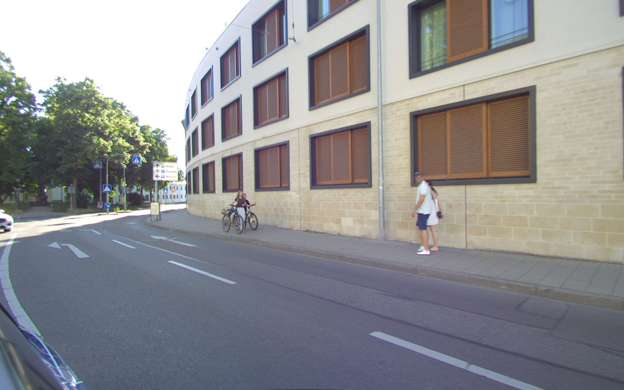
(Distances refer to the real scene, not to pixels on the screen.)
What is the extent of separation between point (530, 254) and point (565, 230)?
0.83m

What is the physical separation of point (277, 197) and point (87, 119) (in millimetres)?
35558

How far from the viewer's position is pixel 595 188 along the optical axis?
633cm

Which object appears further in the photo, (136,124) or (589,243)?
(136,124)

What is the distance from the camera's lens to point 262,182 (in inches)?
625

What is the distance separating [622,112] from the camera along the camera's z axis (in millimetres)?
6020

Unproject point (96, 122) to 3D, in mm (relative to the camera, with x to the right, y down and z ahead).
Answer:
(-25314, -8278, 38857)

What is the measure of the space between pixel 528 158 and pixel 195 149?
2478cm

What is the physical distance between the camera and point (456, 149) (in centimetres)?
850

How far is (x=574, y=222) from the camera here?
6.57 m

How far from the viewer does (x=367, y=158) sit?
35.3ft

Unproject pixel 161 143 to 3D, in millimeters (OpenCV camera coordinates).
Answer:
(-30787, -10339, 68490)

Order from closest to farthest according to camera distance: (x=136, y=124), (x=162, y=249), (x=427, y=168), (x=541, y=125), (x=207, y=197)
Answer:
(x=541, y=125), (x=427, y=168), (x=162, y=249), (x=207, y=197), (x=136, y=124)

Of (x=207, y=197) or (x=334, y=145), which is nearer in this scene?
(x=334, y=145)

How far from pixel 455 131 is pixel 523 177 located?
1.93m

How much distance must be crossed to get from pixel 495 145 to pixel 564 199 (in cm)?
185

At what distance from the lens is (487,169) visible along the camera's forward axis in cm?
792

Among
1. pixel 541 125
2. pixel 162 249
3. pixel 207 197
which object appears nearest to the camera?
pixel 541 125

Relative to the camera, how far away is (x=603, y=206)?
6.23 meters

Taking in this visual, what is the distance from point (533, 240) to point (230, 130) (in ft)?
52.7

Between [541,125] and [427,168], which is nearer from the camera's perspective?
[541,125]

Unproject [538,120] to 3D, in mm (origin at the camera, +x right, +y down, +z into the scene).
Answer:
(5002, -1537, 7013)

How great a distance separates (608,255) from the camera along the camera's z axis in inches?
244
